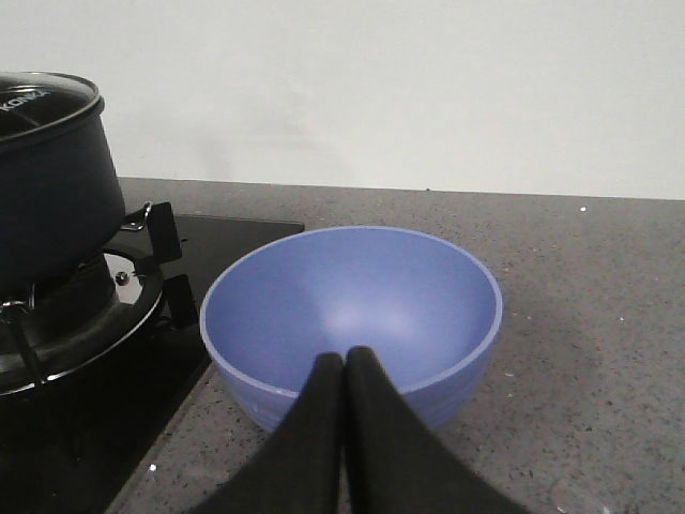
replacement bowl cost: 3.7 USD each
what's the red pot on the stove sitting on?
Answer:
The pot is actually dark grey or black, not red, and it's sitting on the burner.
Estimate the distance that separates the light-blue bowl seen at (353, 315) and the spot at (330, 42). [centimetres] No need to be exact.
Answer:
30
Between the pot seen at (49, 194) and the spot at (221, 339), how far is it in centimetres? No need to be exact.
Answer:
13
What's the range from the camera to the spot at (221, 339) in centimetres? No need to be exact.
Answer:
26
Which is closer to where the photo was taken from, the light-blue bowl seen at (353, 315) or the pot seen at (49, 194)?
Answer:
pot
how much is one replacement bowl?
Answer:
3.7 USD
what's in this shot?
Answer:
A blue bowl sits tilted on a countertop beside a black stove with a dark lidded pot on it, with dark gripper fingers in the foreground.
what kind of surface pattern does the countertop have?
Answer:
It's a grey-brown stone-like surface with fine speckles.
